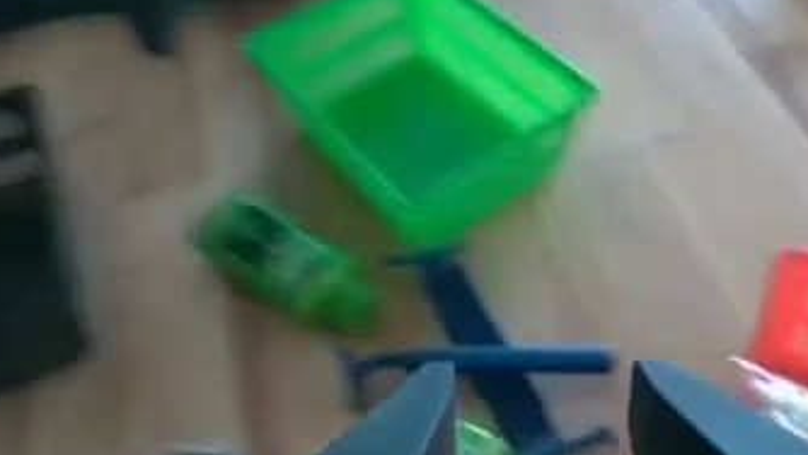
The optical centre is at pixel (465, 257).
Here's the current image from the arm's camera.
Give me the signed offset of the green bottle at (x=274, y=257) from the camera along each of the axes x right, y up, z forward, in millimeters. (-93, -3, 353)
